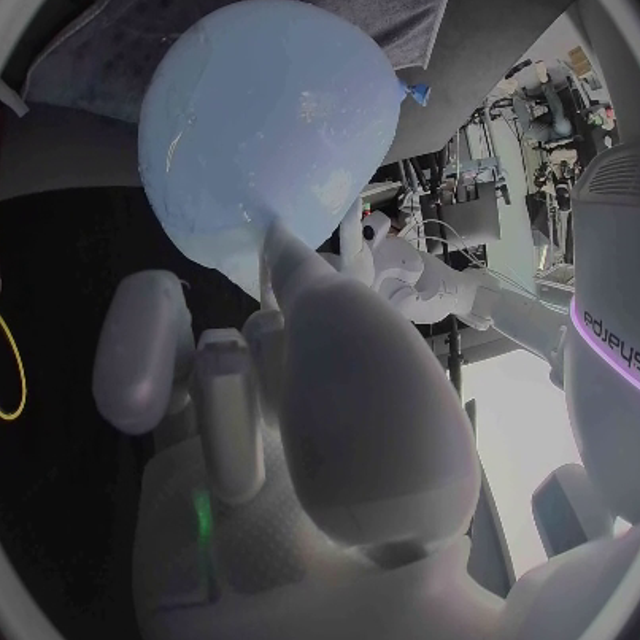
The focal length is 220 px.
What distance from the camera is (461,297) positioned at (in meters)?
0.414

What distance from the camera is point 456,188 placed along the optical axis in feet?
3.686

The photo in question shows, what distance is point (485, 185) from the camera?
3.495 feet

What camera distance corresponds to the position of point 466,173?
105.3cm

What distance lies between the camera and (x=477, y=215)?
3.618ft

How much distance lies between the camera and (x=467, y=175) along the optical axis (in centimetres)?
105.9

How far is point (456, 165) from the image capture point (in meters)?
1.013

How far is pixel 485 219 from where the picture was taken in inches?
42.93

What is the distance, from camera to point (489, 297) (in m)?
0.409
